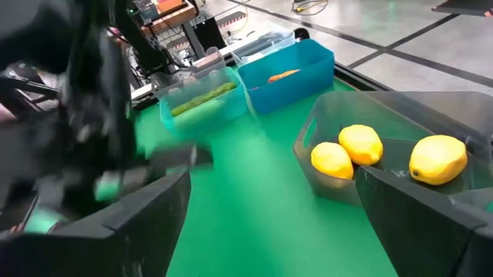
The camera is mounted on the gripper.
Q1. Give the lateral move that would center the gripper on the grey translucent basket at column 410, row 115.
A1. right: 21.8 centimeters

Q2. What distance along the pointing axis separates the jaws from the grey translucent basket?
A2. 24.3 centimeters

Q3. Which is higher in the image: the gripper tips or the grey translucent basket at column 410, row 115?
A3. the grey translucent basket at column 410, row 115

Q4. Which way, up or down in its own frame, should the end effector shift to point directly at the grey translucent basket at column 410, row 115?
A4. down

